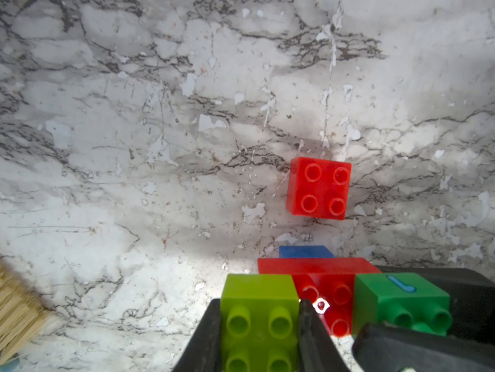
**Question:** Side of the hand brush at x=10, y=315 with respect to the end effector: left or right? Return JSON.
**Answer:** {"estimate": "left"}

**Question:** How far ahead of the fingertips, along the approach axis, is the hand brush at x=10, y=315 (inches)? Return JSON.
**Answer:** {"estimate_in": 0.6}

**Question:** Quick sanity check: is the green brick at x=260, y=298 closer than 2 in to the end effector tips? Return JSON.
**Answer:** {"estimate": true}

